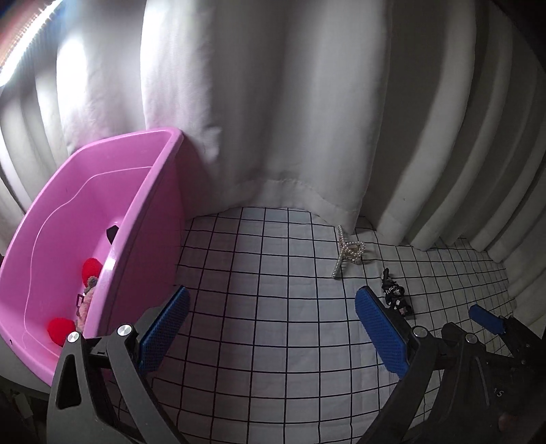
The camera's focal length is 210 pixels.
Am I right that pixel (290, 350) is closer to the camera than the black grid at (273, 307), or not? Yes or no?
Yes.
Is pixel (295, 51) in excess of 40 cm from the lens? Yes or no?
No.
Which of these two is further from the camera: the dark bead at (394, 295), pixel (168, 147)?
The dark bead at (394, 295) is the farther one.
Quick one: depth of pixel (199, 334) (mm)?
Around 256 mm.
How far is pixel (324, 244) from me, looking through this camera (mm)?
It's about 381 mm away.
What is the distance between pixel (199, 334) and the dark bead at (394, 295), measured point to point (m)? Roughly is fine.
I get 0.31 m.
